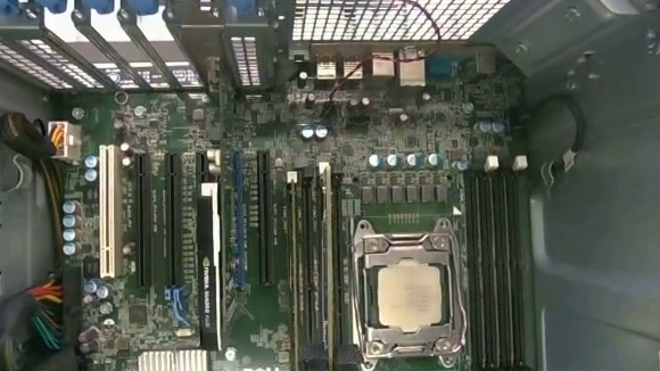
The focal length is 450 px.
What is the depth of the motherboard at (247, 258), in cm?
30.3
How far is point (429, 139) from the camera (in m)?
0.316
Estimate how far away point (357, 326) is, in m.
0.305
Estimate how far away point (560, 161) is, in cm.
28.5
